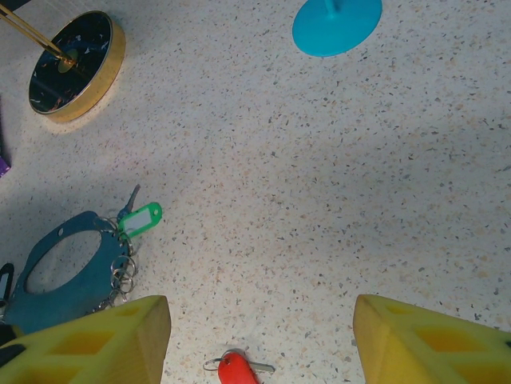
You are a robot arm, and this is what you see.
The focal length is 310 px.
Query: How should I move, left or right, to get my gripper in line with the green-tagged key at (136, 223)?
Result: Left, I think.
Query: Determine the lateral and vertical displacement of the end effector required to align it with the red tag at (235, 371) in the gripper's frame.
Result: Move the gripper 1.6 centimetres left and 12.3 centimetres down.
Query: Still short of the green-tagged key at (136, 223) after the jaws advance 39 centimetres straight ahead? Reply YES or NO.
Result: NO
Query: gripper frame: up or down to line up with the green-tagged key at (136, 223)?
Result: Move down.
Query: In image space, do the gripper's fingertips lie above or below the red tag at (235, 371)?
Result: The gripper's fingertips appear above the red tag at (235, 371) in the picture.
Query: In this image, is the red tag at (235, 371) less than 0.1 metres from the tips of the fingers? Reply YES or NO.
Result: NO
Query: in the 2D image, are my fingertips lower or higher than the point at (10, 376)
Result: In the 2D image, the fingertips appear higher than the point at (10, 376).
